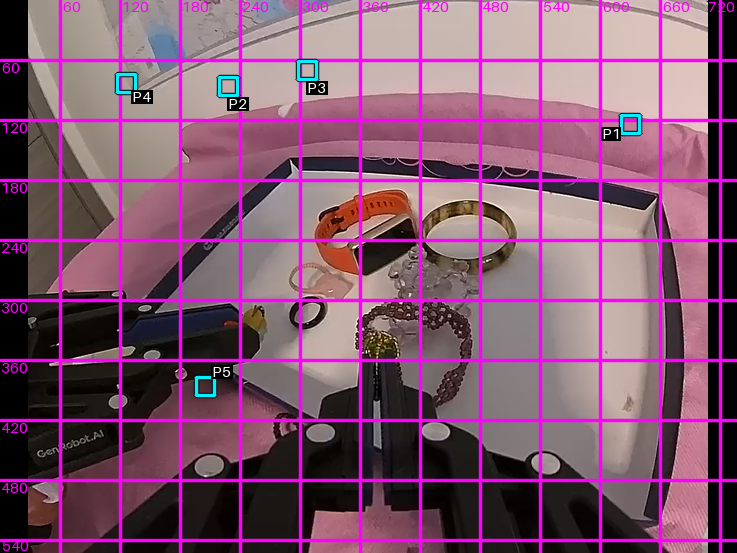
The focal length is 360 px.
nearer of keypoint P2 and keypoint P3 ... keypoint P3
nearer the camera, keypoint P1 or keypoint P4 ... keypoint P1
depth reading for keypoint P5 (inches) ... 7.3
